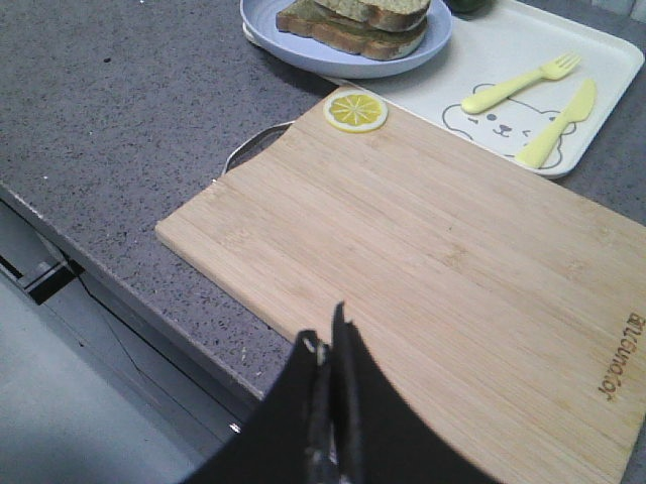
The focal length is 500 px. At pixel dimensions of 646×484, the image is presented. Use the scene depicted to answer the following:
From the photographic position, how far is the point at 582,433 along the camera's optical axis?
0.283 metres

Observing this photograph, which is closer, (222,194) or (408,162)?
(222,194)

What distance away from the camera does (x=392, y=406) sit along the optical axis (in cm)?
7.9

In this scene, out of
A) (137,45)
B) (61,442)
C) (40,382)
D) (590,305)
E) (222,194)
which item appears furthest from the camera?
(40,382)

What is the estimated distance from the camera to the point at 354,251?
359mm

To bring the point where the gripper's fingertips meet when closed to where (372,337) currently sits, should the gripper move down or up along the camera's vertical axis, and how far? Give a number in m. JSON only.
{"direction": "down", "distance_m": 0.036}

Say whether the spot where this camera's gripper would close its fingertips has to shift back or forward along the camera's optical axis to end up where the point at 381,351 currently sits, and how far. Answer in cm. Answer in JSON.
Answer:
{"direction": "forward", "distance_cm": 19.5}

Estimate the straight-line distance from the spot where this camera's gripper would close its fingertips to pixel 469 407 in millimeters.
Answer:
206

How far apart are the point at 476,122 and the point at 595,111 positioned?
0.398 ft

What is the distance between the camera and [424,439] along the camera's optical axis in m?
0.071

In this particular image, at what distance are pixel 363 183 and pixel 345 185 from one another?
0.050 feet

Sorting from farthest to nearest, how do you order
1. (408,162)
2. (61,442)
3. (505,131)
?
(61,442) → (505,131) → (408,162)

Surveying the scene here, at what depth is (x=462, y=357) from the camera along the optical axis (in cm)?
31.0

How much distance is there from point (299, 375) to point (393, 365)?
0.228 meters

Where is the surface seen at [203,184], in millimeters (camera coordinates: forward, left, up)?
(413, 97, 38)

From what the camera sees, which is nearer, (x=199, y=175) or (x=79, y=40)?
(x=199, y=175)

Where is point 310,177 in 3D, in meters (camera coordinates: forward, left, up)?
(0.402, 0.008, 0.042)

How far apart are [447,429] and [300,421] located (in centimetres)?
23.6

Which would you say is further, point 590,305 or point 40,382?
point 40,382

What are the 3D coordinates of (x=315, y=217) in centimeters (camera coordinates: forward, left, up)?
(37.7, 0.3, 1.0)

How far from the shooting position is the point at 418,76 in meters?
0.519

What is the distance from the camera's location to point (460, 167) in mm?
417

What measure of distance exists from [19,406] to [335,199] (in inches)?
42.02

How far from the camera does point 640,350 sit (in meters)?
0.316

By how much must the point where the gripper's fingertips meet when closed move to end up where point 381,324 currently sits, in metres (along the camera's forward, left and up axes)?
(0.207, -0.037, -0.029)

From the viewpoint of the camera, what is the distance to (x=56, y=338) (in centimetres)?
121.2

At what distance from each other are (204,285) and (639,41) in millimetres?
579
